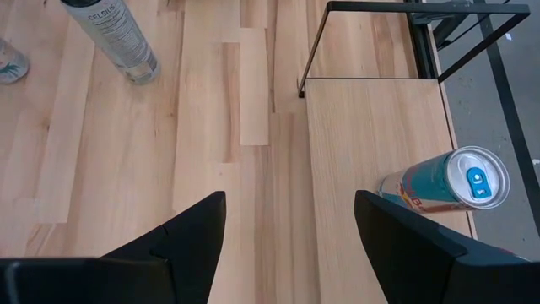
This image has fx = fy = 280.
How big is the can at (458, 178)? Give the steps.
Real size ≈ 12.6 cm
Edge pixels: (381, 184), (508, 175)
Size in pixels = √((508 - 381)² + (184 - 175)²) = 127 px
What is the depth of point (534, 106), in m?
1.43
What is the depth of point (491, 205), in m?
0.22
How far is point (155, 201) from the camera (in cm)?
37.8
